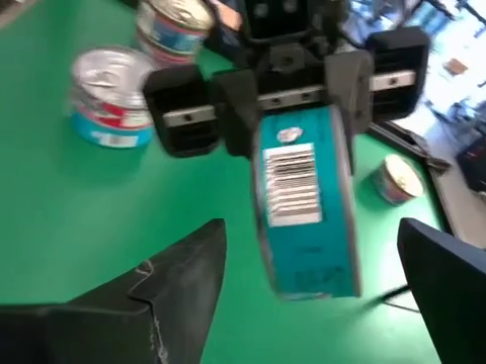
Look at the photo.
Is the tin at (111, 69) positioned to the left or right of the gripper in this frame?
Left
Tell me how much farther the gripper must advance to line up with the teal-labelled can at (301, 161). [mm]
13 millimeters
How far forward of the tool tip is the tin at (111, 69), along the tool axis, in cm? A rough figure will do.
23 centimeters
